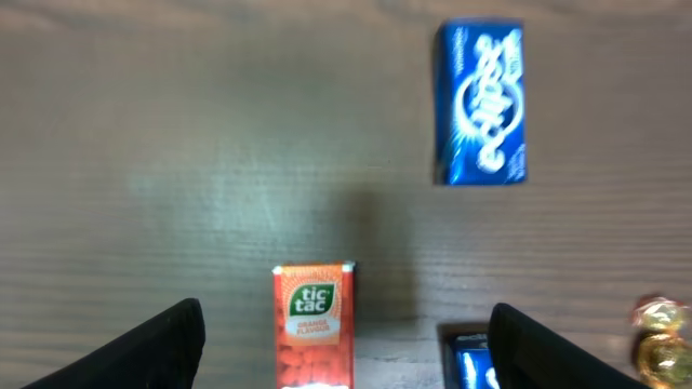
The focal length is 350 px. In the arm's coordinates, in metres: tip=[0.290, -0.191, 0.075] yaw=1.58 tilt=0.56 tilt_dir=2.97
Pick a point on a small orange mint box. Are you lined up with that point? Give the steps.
Small orange mint box: at (314, 286)
Going straight down, the gripper lands at: (331, 282)
Offset right in the picture ≈ -0.008 m
Offset up in the picture ≈ -0.002 m
Picture right, in the arm's axes = (cos(yaw), sin(yaw)) = (cos(1.58), sin(1.58)) = (-0.009, 1.000)
Picture up, in the arm's axes = (-sin(yaw), cos(yaw)) = (-1.000, -0.009)
Move = offset right × picture right + offset up × picture up = -0.008 × (-0.009, 1.000) + (-0.002) × (-1.000, -0.009) = (0.002, -0.008) m
Target = tip + move = (0.290, -0.191) + (0.002, -0.008) = (0.292, -0.199) m
Distance to move = √(0.002² + (-0.008)²) = 0.008 m
Lined up (within 0.02 m)? 0.008 < 0.02, so yes
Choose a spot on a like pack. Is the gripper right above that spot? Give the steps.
Like pack: at (479, 61)
Going straight down, the gripper lands at: (331, 282)
Offset right in the picture ≈ 0.067 m
Offset up in the picture ≈ 0.106 m
Picture right, in the arm's axes = (cos(yaw), sin(yaw)) = (cos(1.58), sin(1.58)) = (-0.009, 1.000)
Picture up, in the arm's axes = (-sin(yaw), cos(yaw)) = (-1.000, -0.009)
Move = offset right × picture right + offset up × picture up = 0.067 × (-0.009, 1.000) + 0.106 × (-1.000, -0.009) = (-0.107, 0.066) m
Target = tip + move = (0.290, -0.191) + (-0.107, 0.066) = (0.183, -0.125) m
Distance to move = √((-0.107)² + 0.066²) = 0.126 m
Lined up (within 0.02 m)? 0.126 ≥ 0.02, so no
